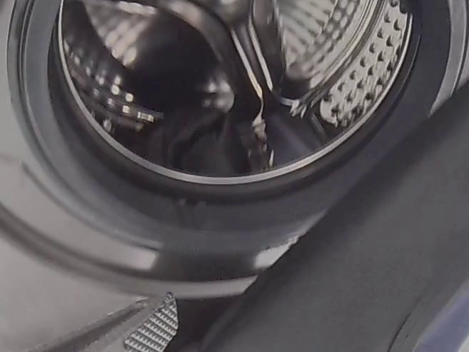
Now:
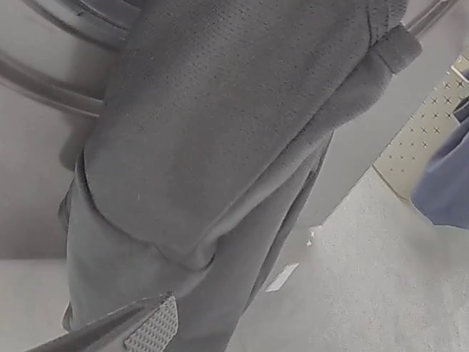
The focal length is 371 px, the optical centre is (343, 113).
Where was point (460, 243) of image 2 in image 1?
out of view
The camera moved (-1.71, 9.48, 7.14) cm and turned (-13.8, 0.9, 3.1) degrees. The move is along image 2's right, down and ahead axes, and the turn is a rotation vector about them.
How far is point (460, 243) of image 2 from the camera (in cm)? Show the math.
Match in image 1: out of view, so can't triangulate
Estimated depth ≈ 75.5 cm
